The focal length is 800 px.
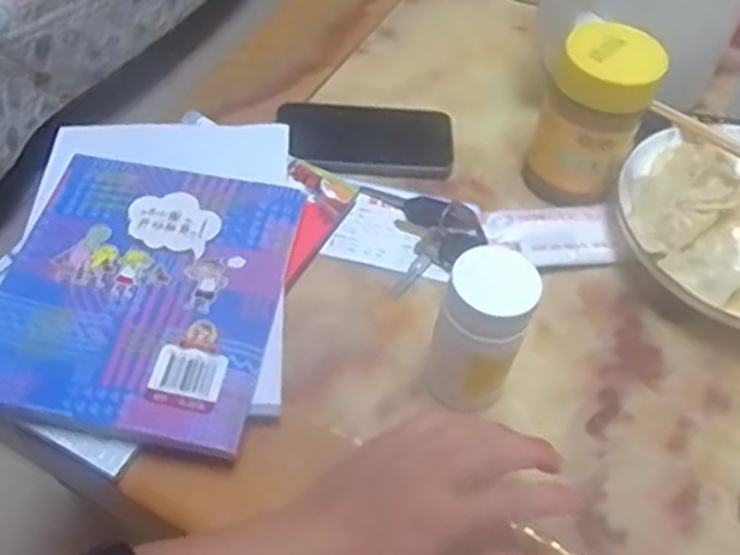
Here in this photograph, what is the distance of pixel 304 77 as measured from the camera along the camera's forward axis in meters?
0.712

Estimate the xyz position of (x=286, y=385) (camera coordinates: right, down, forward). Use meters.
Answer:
(-0.053, 0.069, 0.510)

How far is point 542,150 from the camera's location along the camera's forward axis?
0.618m

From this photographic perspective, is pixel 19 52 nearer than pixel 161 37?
Yes

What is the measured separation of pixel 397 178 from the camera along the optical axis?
0.642 m

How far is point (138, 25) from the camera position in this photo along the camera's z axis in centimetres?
121.8

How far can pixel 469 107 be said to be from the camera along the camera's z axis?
27.96 inches

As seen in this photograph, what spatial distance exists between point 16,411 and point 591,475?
345mm

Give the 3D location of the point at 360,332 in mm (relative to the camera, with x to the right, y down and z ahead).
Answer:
(-6, 37, 547)

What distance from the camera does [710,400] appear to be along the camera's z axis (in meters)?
0.542

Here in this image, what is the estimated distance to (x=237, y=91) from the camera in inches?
27.25

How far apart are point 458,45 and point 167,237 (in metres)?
0.369

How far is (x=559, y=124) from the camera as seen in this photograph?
600mm

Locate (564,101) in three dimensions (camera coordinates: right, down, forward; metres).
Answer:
(0.140, -0.127, 0.589)

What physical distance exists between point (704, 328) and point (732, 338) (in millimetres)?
18

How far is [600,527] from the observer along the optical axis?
1.570ft

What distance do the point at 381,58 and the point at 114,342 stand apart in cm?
39.3

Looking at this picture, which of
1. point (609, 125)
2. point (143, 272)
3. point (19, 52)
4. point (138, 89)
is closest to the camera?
point (143, 272)

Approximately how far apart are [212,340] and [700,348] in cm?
33.4

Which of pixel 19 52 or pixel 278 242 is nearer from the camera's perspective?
pixel 278 242

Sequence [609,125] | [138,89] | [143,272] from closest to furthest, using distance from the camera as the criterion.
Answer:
[143,272] < [609,125] < [138,89]

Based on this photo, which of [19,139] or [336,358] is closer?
[336,358]

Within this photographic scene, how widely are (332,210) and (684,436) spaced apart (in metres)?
0.284
